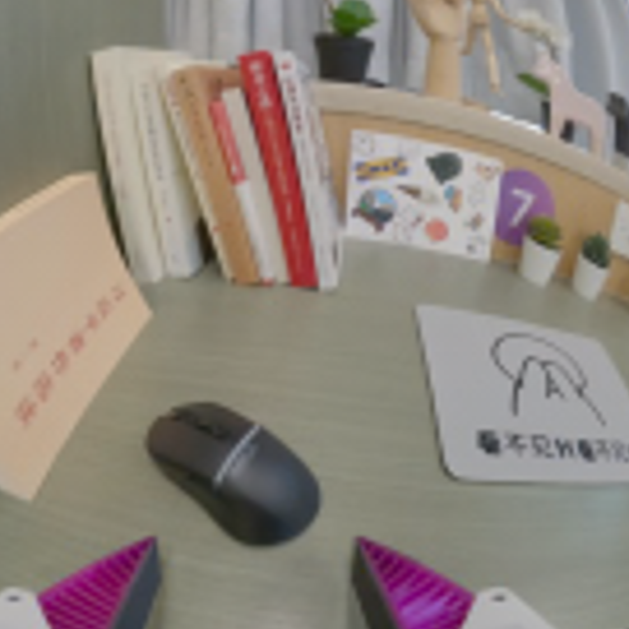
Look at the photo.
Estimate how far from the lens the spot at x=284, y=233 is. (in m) ~0.384 m
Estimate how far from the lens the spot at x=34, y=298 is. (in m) ~0.221 m
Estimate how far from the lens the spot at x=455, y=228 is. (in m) ~0.519 m
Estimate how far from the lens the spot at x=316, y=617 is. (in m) ~0.156 m
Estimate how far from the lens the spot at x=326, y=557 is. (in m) ~0.185 m
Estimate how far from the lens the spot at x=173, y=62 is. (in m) ~0.299 m
